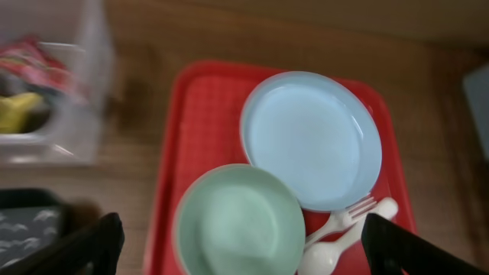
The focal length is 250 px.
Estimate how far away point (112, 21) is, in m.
0.346
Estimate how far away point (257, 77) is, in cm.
34.6
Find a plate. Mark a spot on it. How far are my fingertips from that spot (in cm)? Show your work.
Where the fingertips would meet: pixel (242, 226), depth: about 9.5 cm
Plate: pixel (311, 140), depth: about 32.4 cm
Ahead = object depth - fingertip depth = 32.4 - 9.5 = 22.9 cm
Right of the fingertips: about 8.8 cm
Down from the fingertips: about -3.1 cm
Distance = sqrt(ahead^2 + right^2 + down^2) = sqrt(22.9^2 + 8.8^2 + (-3.1)^2) = 24.7 cm
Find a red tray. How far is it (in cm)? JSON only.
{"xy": [215, 84], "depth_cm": 33.3}
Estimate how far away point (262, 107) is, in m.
0.327
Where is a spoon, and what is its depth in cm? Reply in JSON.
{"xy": [323, 252], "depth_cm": 26.5}
